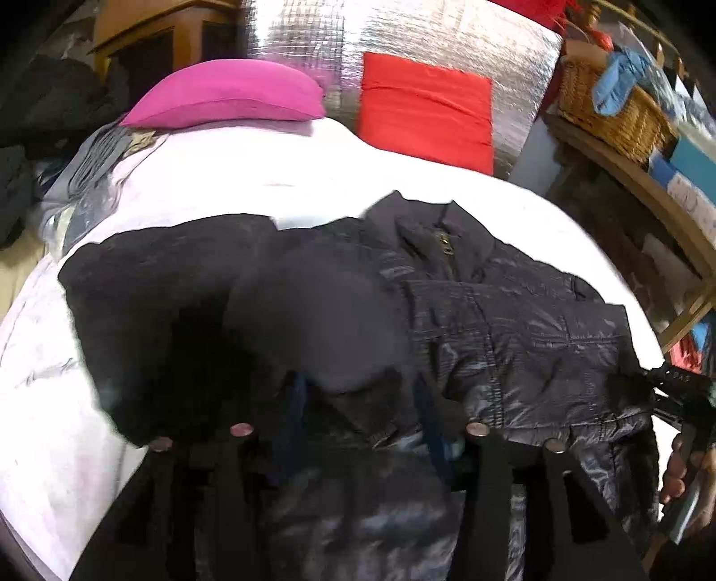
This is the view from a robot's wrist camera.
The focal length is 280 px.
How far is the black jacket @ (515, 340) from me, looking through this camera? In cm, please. approximately 19.7cm
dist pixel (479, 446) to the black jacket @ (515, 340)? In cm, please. approximately 16.1cm
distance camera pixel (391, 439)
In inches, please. approximately 5.8in
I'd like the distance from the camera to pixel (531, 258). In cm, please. approximately 30.5cm
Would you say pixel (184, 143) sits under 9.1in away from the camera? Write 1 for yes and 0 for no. 0
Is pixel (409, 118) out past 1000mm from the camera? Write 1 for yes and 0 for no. 0
